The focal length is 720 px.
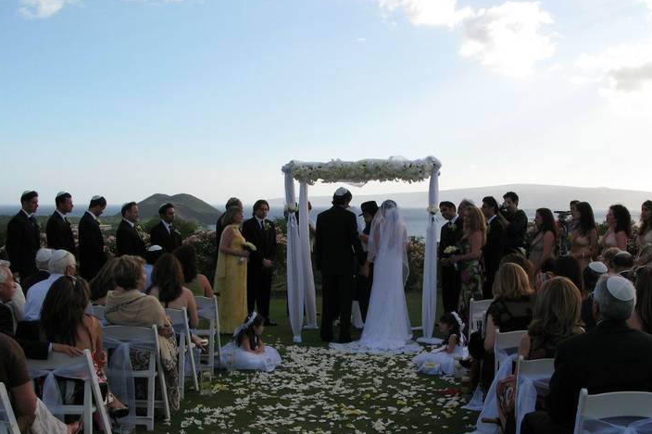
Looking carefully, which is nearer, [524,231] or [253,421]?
[253,421]

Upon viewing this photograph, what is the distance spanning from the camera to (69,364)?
4886 millimetres

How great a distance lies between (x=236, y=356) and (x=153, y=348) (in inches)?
94.7

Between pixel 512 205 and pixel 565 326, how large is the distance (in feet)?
21.9

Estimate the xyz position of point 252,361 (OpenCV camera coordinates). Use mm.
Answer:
(-858, 1692, 8429)

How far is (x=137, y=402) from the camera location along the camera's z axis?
6349 millimetres

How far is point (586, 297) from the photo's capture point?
5.93 meters

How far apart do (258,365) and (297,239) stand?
2977 millimetres

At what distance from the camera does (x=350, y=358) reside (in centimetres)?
921

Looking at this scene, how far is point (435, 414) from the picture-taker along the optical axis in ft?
21.5

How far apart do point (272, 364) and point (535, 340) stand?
4387mm

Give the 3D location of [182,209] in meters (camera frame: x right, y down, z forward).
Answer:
(-4.57, -0.23, 23.32)

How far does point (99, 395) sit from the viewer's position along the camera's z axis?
16.8 feet

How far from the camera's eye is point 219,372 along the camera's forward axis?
8.51 m

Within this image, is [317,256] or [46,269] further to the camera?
[317,256]

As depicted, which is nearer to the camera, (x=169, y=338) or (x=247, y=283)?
(x=169, y=338)

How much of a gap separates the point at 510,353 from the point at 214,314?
12.6 feet

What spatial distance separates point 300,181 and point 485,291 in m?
3.23

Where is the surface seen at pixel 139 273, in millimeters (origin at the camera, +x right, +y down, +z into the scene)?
(-1662, 506, 6505)

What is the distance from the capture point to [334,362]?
898cm

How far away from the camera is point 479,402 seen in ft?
21.8
